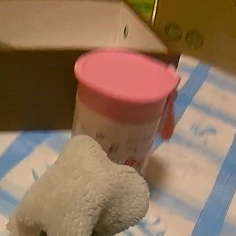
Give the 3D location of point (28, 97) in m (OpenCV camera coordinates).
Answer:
(-0.104, -0.025, 0.375)

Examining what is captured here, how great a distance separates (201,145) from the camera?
0.454 m

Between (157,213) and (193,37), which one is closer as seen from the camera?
(157,213)

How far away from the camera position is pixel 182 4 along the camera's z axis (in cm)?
64.6

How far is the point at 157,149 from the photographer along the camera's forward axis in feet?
1.401

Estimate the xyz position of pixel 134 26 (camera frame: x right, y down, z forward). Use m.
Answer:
(0.030, -0.153, 0.537)

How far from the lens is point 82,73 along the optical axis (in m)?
0.284

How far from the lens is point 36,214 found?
14.3cm

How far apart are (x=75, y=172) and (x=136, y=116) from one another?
0.134 meters

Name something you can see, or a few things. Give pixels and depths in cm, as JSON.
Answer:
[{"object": "pink-lidded canister", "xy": [119, 107], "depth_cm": 27.2}, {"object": "grey fluffy cloth", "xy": [84, 187], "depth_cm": 14.4}, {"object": "open dark brown box", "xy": [31, 76], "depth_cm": 35.9}]

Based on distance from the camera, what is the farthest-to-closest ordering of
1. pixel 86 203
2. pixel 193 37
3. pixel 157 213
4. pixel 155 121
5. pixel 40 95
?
1. pixel 193 37
2. pixel 40 95
3. pixel 157 213
4. pixel 155 121
5. pixel 86 203

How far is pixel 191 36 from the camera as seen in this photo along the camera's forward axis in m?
0.671

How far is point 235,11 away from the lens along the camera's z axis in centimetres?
59.6

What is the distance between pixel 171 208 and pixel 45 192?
232mm

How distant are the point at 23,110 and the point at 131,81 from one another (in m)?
0.159

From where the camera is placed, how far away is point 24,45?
0.584 meters

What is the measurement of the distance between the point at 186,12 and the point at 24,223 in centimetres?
60.2

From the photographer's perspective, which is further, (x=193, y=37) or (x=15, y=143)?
(x=193, y=37)
